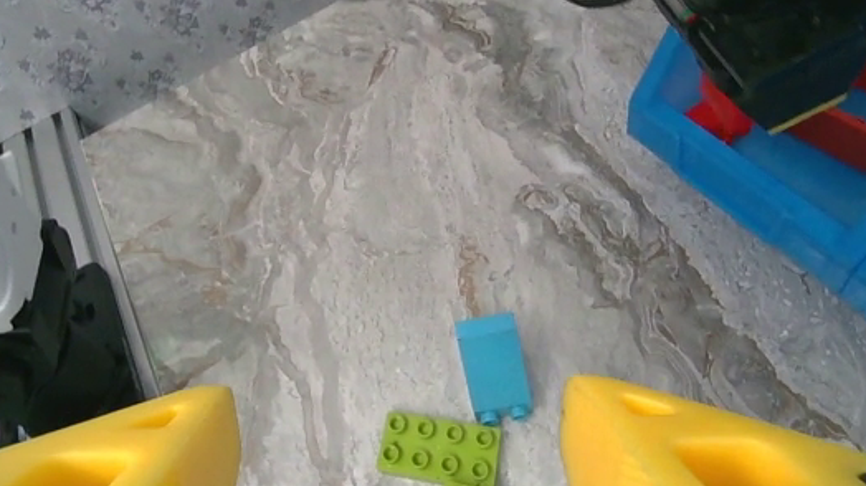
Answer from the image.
the light blue plastic brick near (490, 343) real width	31mm
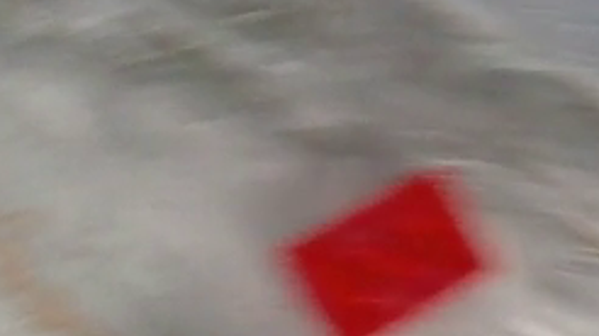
the red block near (400, 252) real width	30mm
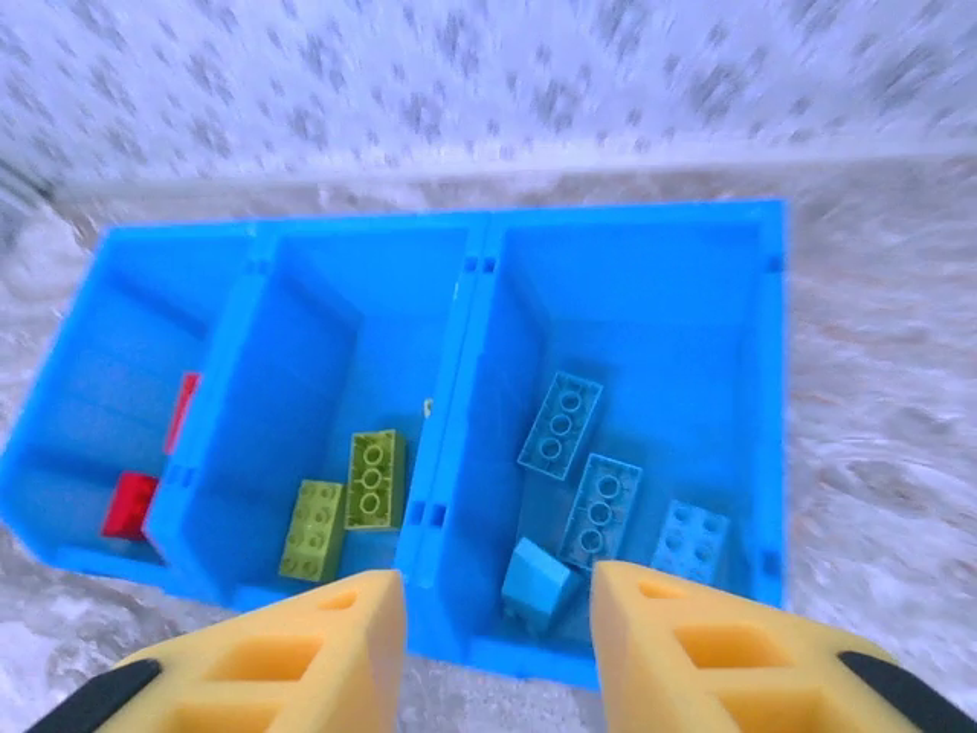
the lime green brick near (374, 507) real width	37mm
